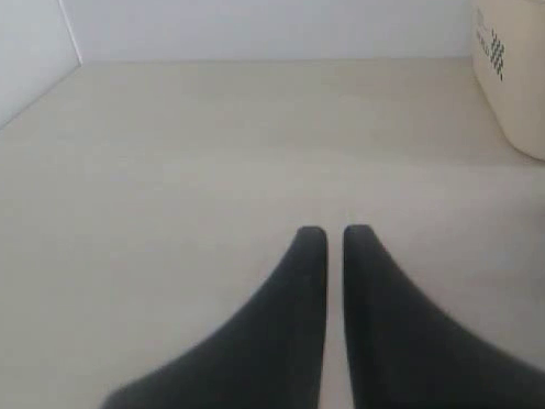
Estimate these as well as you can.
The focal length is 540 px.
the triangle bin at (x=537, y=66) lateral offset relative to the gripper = 15 centimeters right
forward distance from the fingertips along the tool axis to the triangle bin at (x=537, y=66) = 30 centimeters
